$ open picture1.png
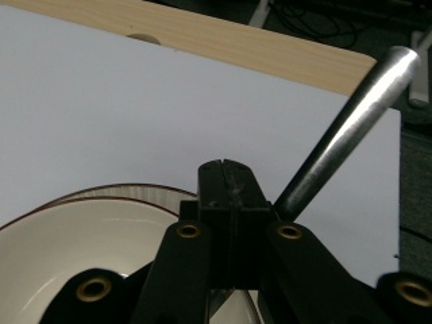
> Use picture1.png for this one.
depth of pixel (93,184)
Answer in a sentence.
Looking through the camera, pixel (93,184) is about 192 mm away.
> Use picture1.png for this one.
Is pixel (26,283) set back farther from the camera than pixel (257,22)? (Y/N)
N
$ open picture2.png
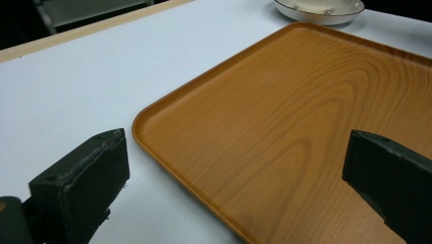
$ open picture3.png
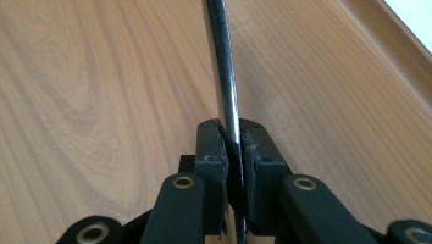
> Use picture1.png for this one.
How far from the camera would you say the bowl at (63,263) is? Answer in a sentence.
The distance from the camera to the bowl at (63,263) is 111 mm.
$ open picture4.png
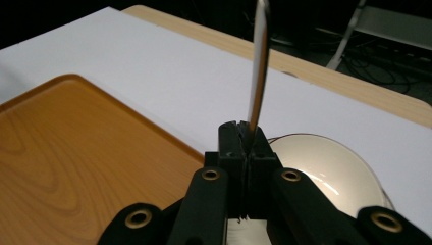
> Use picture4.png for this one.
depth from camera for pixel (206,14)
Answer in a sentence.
Pixel (206,14) has a depth from the camera of 1440 mm.
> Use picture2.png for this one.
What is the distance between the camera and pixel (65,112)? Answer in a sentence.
Looking through the camera, pixel (65,112) is about 246 mm away.
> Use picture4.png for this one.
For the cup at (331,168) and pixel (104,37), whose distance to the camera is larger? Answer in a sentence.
Comparing pixel (104,37) and the cup at (331,168), the more distant object is pixel (104,37).
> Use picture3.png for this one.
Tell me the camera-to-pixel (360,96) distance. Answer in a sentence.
Pixel (360,96) has a depth from the camera of 122 mm.
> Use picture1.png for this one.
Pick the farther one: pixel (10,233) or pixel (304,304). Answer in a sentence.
Out of pixel (10,233) and pixel (304,304), the one further from the camera is pixel (10,233).
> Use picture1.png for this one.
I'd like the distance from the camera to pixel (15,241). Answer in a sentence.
Pixel (15,241) sits 101 mm from the camera.
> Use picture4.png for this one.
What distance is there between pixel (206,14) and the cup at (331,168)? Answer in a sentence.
The real-world distance between pixel (206,14) and the cup at (331,168) is approximately 1433 mm.
